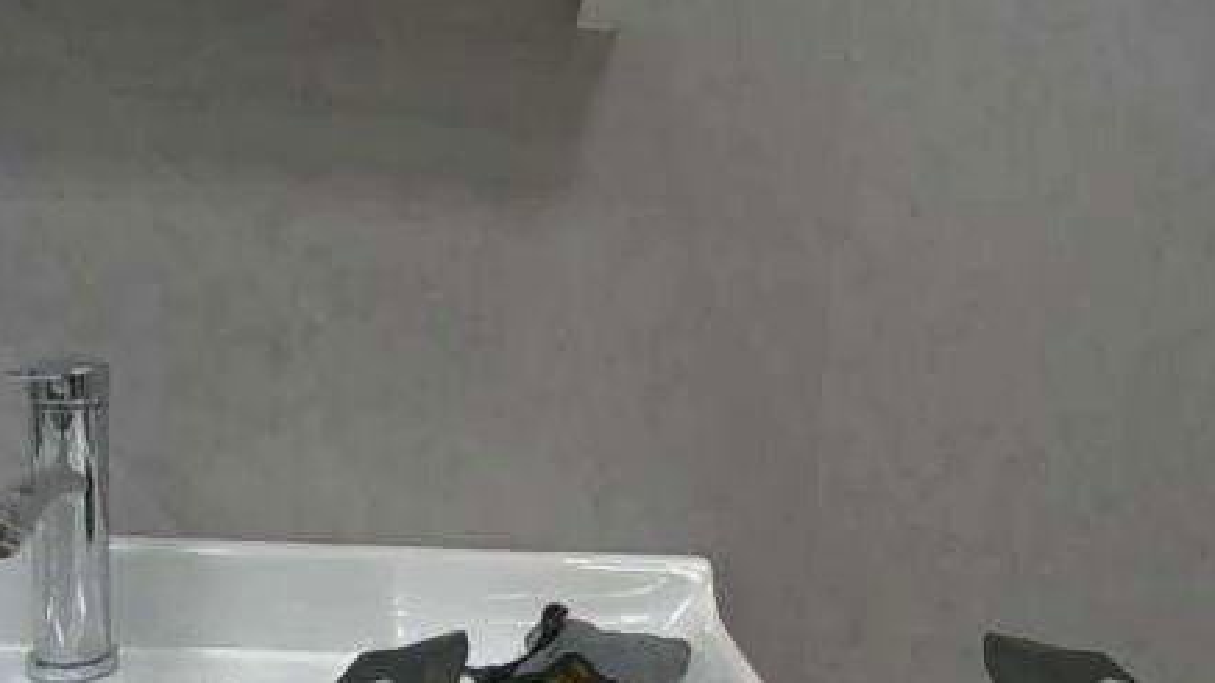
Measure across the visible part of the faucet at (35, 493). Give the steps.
True size ≈ 18.9 cm
Endpoints: (32, 367), (41, 682)
Apparent size = √((41 − 32)² + (682 − 367)²) = 315 px
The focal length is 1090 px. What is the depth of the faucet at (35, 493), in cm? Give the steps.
Distance from the camera = focal length × true size ÷ apparent size = 1090 × 18.9 ÷ 315 = 65.4 cm
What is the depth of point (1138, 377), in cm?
82.0
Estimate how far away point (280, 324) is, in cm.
71.7
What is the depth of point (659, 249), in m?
0.756
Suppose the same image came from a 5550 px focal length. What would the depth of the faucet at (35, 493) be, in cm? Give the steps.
Distance from the camera = focal length × true size ÷ apparent size = 5550 × 18.9 ÷ 315 = 333.0 cm
